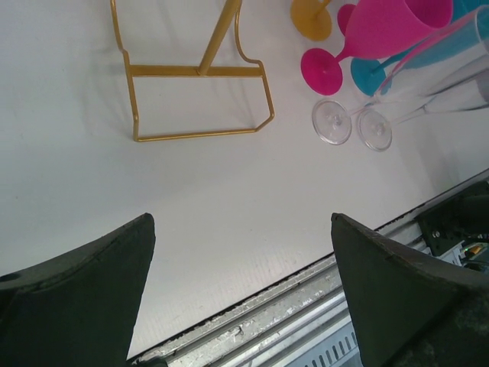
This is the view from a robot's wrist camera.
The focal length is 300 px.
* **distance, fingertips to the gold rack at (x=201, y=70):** 21 centimeters
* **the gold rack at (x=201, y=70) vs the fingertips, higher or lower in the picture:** higher
